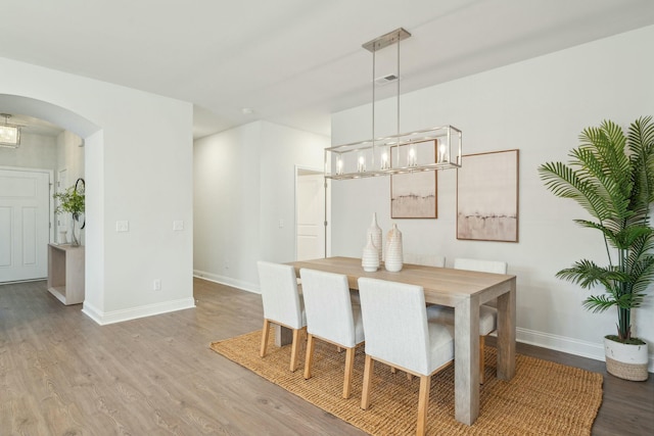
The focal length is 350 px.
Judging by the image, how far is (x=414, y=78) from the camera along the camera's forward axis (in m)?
3.64

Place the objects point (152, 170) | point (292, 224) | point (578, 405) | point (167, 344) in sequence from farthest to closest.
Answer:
point (292, 224)
point (152, 170)
point (167, 344)
point (578, 405)

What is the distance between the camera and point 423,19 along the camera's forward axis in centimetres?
258

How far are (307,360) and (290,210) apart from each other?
338 centimetres

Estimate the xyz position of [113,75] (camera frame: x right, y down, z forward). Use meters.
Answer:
(-2.21, -1.48, 3.62)

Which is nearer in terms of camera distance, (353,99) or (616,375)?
(616,375)

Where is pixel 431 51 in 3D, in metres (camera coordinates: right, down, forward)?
(0.92, -1.46, 3.06)

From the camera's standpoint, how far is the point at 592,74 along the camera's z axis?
115 inches

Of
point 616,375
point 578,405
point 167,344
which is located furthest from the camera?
point 167,344

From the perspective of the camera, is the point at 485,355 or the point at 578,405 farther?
the point at 485,355

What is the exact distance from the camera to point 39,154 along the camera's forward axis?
6395 millimetres

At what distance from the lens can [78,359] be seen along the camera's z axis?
2.87 metres

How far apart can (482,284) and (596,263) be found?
138 centimetres

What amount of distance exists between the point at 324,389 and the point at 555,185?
2.49 meters

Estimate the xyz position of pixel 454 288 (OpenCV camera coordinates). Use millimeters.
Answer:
(780, 432, 2137)

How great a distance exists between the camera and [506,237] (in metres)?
3.34

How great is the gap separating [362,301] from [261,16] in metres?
2.14

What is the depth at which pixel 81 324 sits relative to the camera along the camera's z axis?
378 cm

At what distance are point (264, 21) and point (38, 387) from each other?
10.0ft

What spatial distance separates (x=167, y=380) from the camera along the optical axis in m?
2.52

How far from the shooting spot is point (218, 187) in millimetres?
6059

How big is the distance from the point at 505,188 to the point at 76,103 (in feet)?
14.5
